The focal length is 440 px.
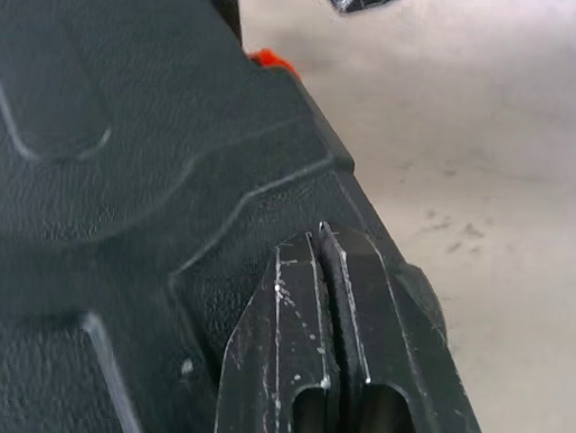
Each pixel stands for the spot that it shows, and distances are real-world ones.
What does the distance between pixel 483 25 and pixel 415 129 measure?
0.10m

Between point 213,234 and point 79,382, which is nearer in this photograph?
point 79,382

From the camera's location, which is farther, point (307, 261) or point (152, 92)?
point (152, 92)

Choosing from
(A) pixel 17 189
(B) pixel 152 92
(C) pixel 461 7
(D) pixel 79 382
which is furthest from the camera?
(C) pixel 461 7

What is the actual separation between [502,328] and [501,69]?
0.14 m

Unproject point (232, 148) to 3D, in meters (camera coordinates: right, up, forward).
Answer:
(-0.014, 0.018, 0.113)

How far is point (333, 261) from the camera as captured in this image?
0.08 m

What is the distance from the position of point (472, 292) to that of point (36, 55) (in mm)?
157

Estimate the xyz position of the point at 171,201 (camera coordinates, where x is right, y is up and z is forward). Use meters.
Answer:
(-0.027, 0.003, 0.102)

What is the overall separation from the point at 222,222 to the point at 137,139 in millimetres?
31

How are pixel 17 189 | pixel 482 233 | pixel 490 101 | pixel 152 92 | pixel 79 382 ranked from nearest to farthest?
pixel 79 382
pixel 17 189
pixel 152 92
pixel 482 233
pixel 490 101

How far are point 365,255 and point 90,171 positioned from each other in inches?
2.61

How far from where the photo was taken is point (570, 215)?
0.19 m

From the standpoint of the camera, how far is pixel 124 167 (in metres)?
0.10

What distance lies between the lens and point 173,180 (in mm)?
105

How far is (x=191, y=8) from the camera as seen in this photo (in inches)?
5.44

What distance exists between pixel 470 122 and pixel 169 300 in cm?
17.0

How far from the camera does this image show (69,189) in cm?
9.7

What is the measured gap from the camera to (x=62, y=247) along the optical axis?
0.09m

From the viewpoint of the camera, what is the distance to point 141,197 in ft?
0.33

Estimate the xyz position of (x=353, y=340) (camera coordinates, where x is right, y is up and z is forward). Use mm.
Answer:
(9, -18, 62)

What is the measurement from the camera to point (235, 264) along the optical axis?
0.318ft
